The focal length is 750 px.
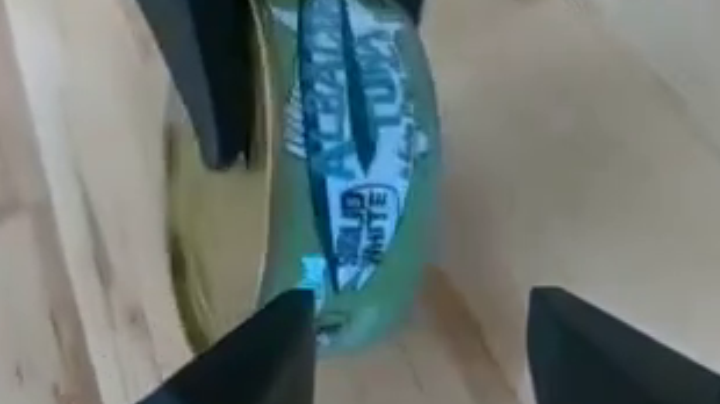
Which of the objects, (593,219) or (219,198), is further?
(593,219)

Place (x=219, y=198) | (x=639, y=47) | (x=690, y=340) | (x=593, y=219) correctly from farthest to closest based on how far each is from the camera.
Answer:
(x=639, y=47) > (x=593, y=219) > (x=690, y=340) > (x=219, y=198)

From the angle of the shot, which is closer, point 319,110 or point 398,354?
point 319,110

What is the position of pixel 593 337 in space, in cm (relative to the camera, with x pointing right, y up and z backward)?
(2.7, -1.6, -8.6)

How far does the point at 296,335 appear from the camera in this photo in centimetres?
8.9

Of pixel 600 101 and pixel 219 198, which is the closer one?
pixel 219 198

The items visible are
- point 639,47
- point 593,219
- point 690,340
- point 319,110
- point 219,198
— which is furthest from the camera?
point 639,47

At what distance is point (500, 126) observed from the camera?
22.0cm

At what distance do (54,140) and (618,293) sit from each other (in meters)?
0.191

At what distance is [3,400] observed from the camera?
0.212m

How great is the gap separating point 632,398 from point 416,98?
0.075m

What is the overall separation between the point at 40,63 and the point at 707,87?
0.757 ft

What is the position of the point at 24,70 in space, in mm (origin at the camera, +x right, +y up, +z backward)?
(-127, 50, -283)

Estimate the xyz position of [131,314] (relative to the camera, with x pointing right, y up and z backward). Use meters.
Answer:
(-0.066, -0.032, -0.217)

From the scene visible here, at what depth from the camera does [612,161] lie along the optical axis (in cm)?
20.6

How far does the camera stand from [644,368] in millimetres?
78

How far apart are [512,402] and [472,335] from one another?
1.9 cm

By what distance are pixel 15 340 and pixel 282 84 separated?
0.465 ft

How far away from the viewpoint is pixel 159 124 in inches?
9.96

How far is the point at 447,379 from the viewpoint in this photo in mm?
186

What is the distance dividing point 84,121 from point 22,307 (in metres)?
0.069

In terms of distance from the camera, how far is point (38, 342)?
22.0cm

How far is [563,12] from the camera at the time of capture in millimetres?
236
